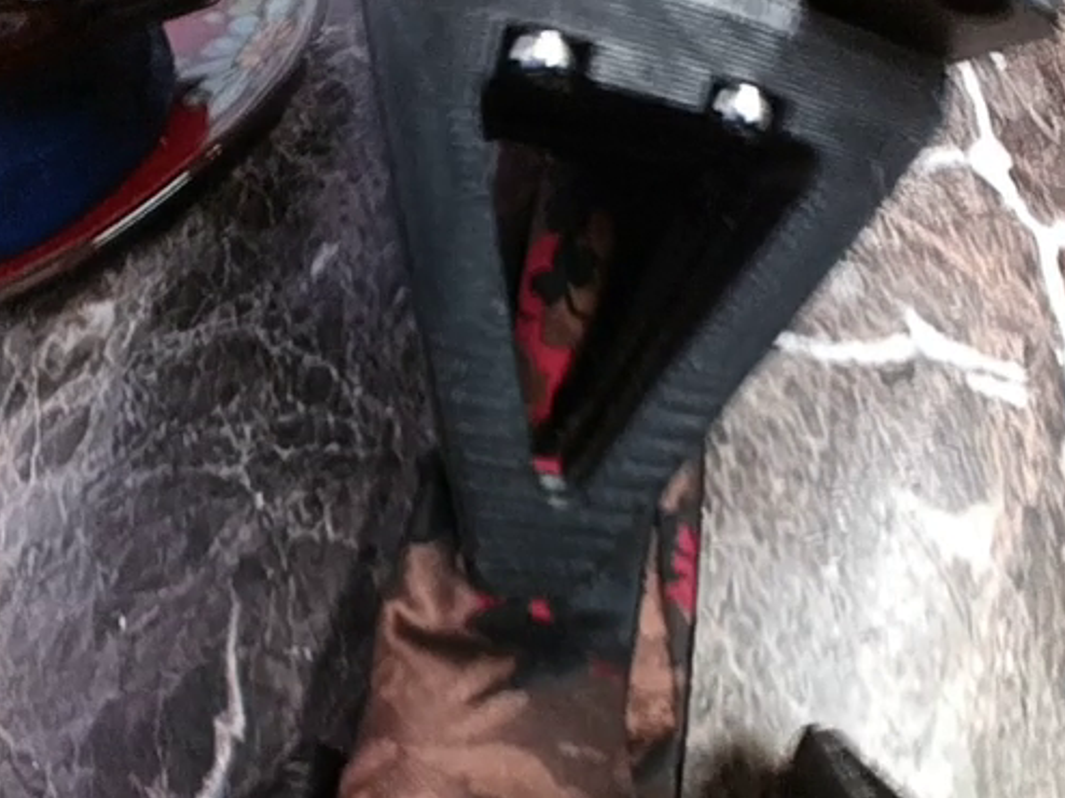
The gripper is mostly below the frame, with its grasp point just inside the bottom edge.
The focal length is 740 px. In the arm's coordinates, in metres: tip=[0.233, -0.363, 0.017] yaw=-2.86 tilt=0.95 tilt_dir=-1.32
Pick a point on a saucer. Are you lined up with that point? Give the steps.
Saucer: pixel (233, 61)
Spot straight below the gripper: (574, 779)
Gap right in the image ~ -0.082 m
Gap up in the image ~ 0.155 m
Image right, in the arm's axes = (cos(yaw), sin(yaw)) = (cos(-2.86), sin(-2.86)) = (-0.961, -0.278)
Image up, in the arm's axes = (-sin(yaw), cos(yaw)) = (0.278, -0.961)
Move = gap right * image right + gap up * image up = -0.082 * (-0.961, -0.278) + 0.155 * (0.278, -0.961) = (0.122, -0.126) m
New position = tip + move = (0.233, -0.363) + (0.122, -0.126) = (0.355, -0.489) m
Distance to move = sqrt(0.122**2 + (-0.126)**2) = 0.175 m
Lined up (within 0.02 m)? 0.175 >= 0.02, so no
